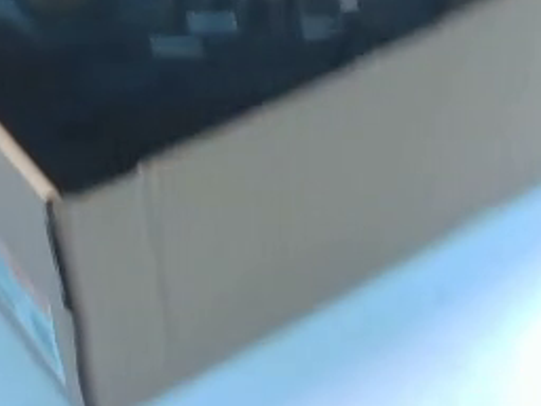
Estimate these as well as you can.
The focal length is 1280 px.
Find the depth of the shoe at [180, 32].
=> 583 mm
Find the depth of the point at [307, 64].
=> 619 mm
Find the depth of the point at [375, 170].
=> 510 mm
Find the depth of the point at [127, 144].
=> 593 mm
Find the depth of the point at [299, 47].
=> 613 mm
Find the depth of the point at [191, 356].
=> 510 mm
